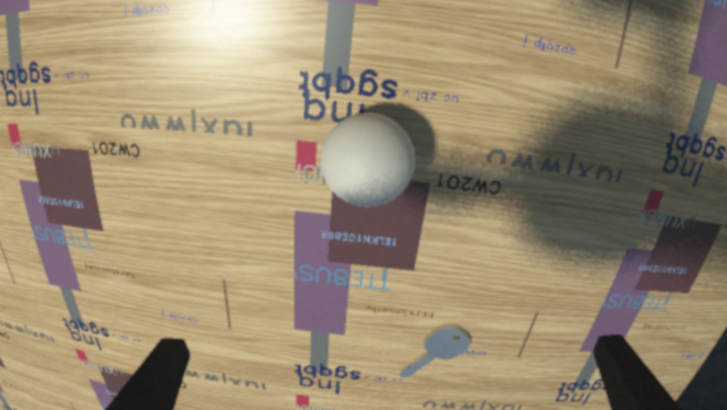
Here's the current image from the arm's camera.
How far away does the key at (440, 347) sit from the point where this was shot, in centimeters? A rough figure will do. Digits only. 26
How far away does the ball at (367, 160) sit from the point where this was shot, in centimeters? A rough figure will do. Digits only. 17
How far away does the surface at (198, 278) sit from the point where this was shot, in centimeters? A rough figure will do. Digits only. 25
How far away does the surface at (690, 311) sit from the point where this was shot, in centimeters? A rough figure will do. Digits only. 25
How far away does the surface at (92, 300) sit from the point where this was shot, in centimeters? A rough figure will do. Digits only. 27
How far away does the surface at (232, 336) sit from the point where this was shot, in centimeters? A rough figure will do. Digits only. 27
